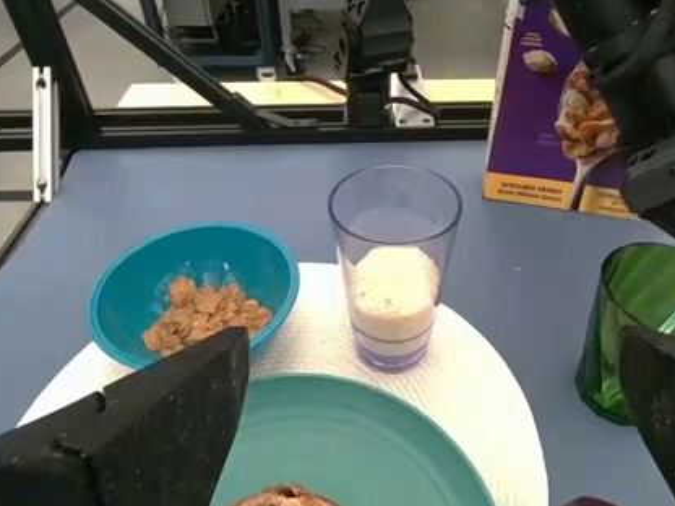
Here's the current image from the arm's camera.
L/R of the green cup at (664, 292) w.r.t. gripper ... right
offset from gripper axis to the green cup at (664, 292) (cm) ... right 18.7, down 9.7
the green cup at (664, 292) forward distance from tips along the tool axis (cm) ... 23.7
